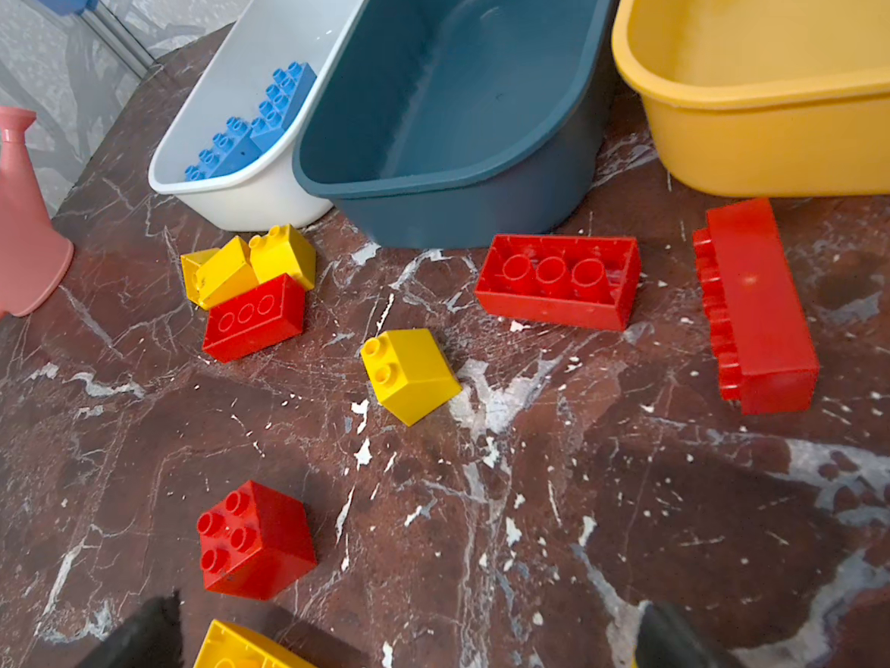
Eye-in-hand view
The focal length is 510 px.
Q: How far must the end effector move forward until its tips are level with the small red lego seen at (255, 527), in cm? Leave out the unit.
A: 9.5
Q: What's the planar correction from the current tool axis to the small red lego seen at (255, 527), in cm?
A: 6.3 to the left, 7.8 down
